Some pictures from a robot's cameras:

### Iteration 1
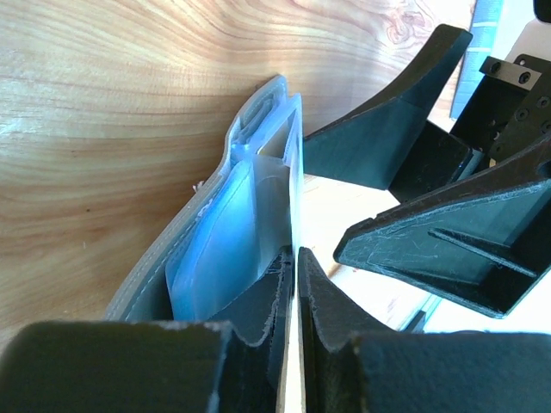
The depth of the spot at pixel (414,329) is 0.55 m.
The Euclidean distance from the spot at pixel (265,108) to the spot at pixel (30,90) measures 0.09 m.
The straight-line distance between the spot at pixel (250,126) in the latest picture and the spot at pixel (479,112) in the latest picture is 0.13 m.
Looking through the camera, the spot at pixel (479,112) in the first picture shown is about 0.19 m away.

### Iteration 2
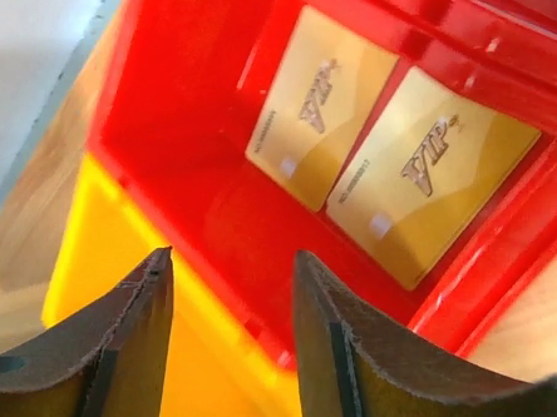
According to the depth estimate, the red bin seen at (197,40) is 0.24 m from the camera.
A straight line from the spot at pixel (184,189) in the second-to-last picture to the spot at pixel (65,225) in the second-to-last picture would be 0.05 m long.

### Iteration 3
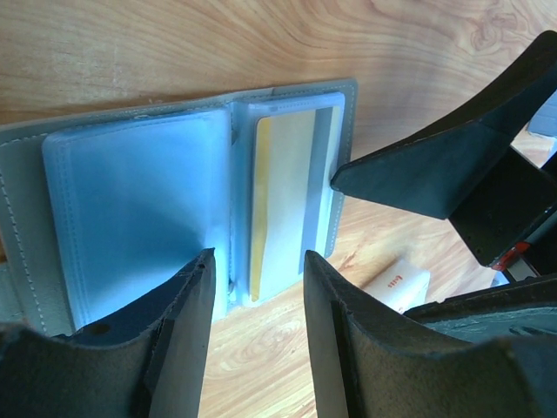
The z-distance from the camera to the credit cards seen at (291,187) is 0.17 m.
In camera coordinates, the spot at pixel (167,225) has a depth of 0.13 m.
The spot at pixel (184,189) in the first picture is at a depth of 0.16 m.
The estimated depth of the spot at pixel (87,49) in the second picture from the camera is 0.39 m.
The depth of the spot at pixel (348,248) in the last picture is 0.25 m.
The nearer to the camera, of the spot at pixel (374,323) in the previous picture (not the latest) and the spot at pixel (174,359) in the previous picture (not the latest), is the spot at pixel (374,323) in the previous picture (not the latest).
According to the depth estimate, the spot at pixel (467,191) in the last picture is 0.20 m from the camera.
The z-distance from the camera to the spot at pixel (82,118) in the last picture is 0.11 m.
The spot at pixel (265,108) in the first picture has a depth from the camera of 0.17 m.
